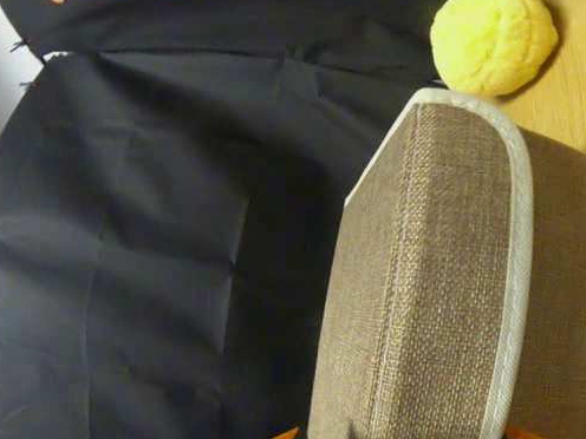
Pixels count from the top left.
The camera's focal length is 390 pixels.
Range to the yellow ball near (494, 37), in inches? 12.1 inches
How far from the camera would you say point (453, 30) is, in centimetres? 34.0 centimetres
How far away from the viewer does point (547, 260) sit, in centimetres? 13.6 centimetres
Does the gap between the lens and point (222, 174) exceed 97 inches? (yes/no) no
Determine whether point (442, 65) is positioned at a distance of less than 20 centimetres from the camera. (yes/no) no
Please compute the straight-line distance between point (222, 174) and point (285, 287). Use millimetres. 371 millimetres
